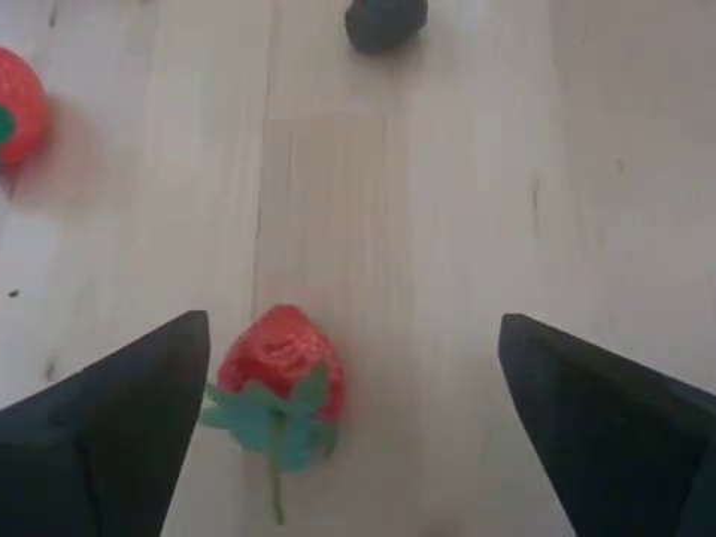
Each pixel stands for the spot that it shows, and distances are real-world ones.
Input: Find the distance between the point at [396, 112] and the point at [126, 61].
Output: ~10.5 cm
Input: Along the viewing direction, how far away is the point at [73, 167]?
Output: The camera is 16.2 cm from the point at [73, 167].
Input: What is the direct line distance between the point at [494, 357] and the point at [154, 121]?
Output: Roughly 13.5 cm in a straight line.
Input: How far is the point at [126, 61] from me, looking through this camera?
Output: Roughly 17.5 cm.
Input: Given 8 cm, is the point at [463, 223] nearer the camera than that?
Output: No.
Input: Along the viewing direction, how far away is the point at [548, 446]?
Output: Around 9.3 cm.
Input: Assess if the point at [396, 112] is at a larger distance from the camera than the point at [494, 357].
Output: Yes.
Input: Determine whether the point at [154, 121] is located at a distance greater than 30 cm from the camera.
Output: No.
